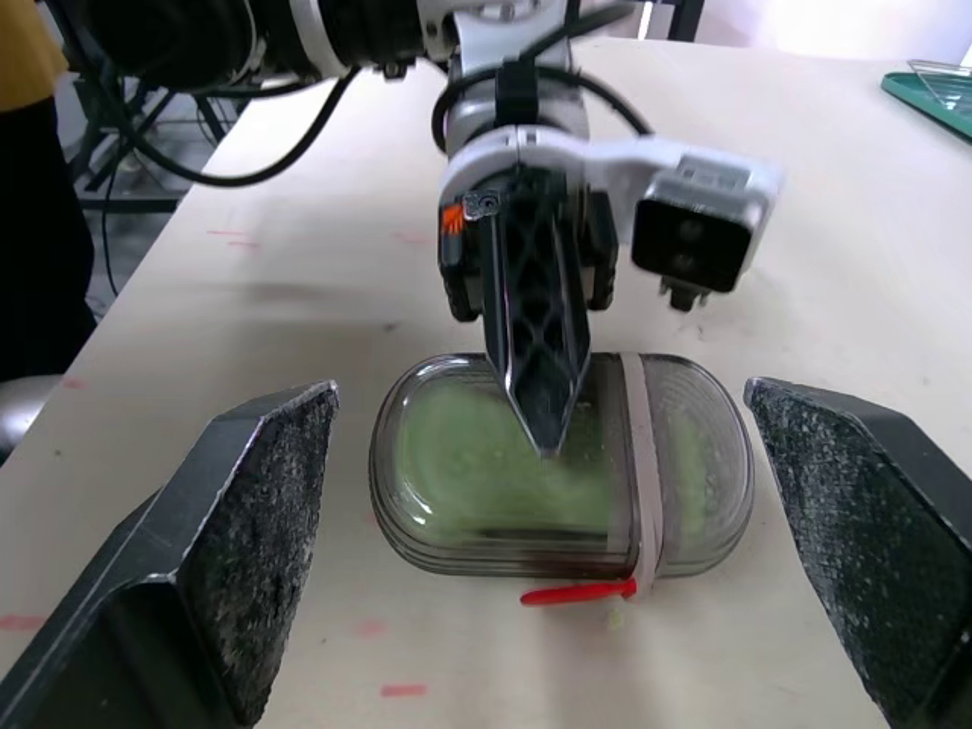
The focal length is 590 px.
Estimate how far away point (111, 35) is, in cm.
21.9
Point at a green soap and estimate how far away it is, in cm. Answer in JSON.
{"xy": [471, 470], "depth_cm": 16.8}
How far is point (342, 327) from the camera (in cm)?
26.5
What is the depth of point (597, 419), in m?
0.18
